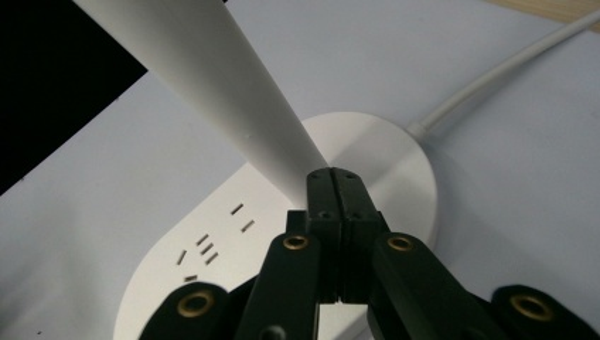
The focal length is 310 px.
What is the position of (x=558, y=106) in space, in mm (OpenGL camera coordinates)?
(129, 32, -152)

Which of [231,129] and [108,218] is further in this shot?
[108,218]

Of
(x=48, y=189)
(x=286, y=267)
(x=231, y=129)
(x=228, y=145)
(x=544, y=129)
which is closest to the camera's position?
(x=286, y=267)

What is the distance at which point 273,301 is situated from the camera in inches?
2.07

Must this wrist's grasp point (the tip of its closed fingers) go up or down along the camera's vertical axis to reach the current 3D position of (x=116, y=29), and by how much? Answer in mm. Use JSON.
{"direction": "up", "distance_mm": 34}

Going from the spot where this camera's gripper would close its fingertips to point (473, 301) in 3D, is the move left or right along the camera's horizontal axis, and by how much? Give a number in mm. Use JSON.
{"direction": "right", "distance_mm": 21}

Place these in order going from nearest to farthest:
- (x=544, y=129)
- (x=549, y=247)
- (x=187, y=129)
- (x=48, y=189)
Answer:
(x=549, y=247) < (x=544, y=129) < (x=187, y=129) < (x=48, y=189)

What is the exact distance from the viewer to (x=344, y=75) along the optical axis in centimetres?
22.0

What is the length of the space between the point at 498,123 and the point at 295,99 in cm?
13.0

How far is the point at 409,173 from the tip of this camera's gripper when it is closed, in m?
0.045

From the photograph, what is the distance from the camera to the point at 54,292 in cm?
22.9

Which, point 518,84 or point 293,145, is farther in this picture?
point 518,84

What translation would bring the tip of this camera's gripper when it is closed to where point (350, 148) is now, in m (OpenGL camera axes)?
(0.016, 0.020, -0.039)

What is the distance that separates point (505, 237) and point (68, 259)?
0.295 meters

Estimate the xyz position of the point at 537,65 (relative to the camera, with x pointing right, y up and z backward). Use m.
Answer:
(0.130, 0.057, -0.166)

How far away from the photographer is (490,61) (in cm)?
18.1

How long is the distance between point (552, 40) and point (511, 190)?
9.2 cm

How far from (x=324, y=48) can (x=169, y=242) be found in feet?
0.588

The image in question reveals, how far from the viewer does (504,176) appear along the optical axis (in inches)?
5.77

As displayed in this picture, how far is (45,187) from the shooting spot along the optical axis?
0.302 meters

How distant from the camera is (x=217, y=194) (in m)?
0.171

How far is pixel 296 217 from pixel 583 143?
14.3cm

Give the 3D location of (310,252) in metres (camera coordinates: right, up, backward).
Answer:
(0.003, -0.018, -0.066)

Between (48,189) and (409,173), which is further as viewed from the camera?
(48,189)

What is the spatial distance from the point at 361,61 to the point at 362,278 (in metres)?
0.181

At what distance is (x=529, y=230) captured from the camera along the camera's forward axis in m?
0.133

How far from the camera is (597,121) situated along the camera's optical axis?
142mm
